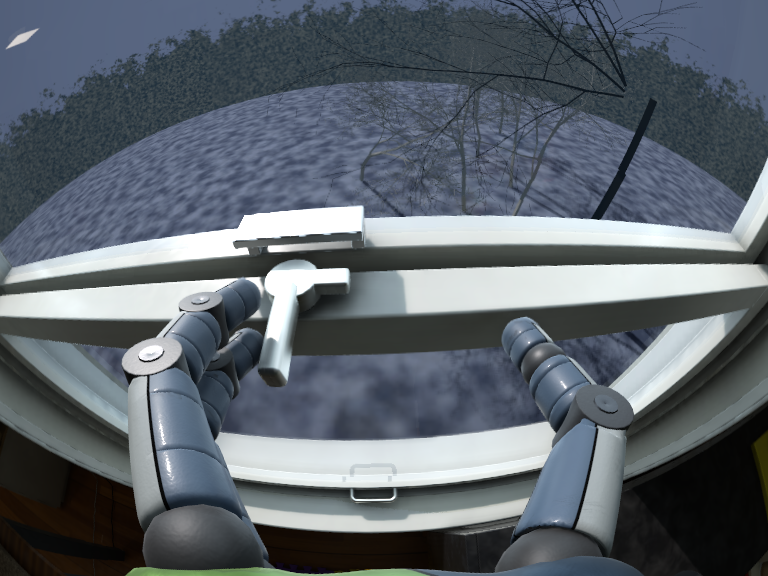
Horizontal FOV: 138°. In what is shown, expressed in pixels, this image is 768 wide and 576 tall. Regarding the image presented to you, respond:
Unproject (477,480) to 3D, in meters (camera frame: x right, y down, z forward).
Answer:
(0.219, 0.452, 0.630)

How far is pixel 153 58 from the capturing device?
15.609 m

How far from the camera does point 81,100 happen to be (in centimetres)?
1337.2

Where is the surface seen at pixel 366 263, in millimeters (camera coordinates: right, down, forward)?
(-10, -15, 190)

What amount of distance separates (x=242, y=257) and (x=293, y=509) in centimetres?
70.9

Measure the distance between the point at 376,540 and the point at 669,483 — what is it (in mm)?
1105

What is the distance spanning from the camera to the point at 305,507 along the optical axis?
0.617 m

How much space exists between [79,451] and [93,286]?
1.459 ft

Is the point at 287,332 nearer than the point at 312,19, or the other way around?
the point at 287,332

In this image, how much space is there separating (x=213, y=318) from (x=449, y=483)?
718 millimetres

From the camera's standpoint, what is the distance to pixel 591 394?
75mm

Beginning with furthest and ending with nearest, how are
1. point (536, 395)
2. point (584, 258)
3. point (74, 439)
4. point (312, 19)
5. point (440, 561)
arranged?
point (312, 19) → point (440, 561) → point (74, 439) → point (584, 258) → point (536, 395)

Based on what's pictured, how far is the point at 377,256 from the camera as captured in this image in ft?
0.611

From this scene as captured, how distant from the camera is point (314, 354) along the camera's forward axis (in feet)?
0.573

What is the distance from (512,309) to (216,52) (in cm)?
2931.4

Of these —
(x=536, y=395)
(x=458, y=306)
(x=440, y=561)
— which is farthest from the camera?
(x=440, y=561)

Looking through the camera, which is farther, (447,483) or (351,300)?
(447,483)

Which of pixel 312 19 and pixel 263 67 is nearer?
pixel 312 19

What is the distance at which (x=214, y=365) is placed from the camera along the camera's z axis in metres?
0.099

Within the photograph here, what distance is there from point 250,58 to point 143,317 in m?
29.050

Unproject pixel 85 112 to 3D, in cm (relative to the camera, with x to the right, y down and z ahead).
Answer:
(-2340.0, -1375.8, 1419.6)

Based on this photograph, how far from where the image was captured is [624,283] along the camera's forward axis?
159 millimetres

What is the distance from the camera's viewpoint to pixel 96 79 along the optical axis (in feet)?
43.910
